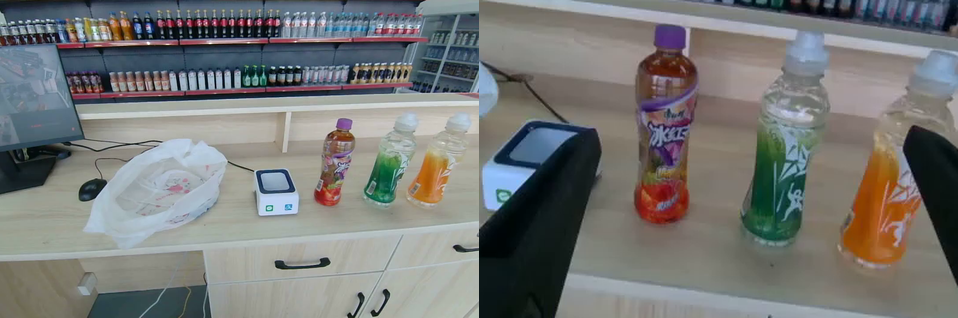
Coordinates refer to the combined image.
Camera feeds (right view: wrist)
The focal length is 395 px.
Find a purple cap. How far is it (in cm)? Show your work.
Location: (669, 37)
Edge pixels: (655, 36), (685, 36)
Apparent span = 685 - 655 = 30 px
Physical span ≈ 2.5 cm
Distance from the camera = focal length × physical span / apparent span = 395 × 2.5 / 30 = 32.9 cm
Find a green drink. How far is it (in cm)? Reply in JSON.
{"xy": [784, 141], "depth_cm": 34.6}
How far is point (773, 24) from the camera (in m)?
0.64
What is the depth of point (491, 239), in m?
0.08
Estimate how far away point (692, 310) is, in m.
0.37
